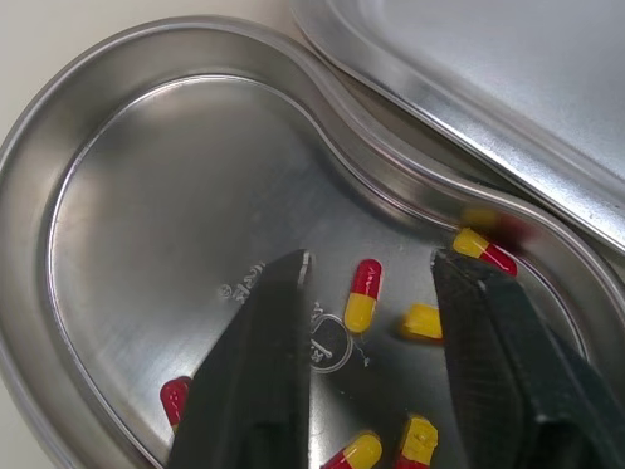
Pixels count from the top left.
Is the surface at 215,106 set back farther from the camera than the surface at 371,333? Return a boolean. True
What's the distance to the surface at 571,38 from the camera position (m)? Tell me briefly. 0.152 m.
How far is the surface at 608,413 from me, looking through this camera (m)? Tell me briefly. Approximately 0.057 m.
